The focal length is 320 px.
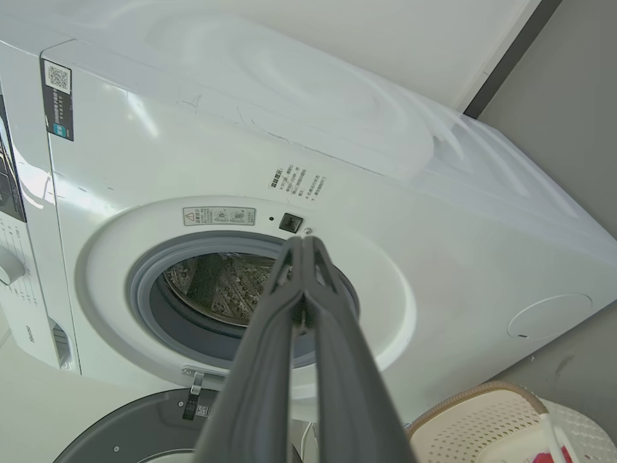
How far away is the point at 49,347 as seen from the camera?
53.4cm

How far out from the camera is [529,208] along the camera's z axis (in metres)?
0.409

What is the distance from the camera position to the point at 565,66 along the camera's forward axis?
25.55 inches

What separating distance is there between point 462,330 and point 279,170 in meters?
0.368

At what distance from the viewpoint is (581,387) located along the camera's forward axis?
0.465 metres

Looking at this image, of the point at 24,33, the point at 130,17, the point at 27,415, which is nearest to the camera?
the point at 24,33

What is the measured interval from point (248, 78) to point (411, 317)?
386 millimetres

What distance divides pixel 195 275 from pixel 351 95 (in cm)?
48.9

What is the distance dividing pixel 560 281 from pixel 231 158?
430mm

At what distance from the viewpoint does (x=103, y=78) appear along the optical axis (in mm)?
245

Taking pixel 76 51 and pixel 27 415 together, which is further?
pixel 27 415

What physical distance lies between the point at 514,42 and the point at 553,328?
682 mm

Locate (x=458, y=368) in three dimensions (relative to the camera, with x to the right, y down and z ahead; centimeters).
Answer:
(25.7, 23.5, 54.7)

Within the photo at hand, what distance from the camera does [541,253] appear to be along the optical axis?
37.3cm

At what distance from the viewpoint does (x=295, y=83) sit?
418 mm

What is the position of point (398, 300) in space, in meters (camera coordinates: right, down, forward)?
(0.128, 0.098, 0.454)

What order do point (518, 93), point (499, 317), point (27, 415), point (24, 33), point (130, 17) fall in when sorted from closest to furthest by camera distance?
point (24, 33) < point (130, 17) < point (499, 317) < point (518, 93) < point (27, 415)

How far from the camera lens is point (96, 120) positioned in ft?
0.873

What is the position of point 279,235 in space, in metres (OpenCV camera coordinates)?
(-0.035, 0.004, 0.377)

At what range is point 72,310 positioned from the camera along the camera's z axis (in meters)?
0.455

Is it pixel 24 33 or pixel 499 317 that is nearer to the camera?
pixel 24 33

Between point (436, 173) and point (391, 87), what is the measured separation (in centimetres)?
39.6

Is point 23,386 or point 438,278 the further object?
point 23,386
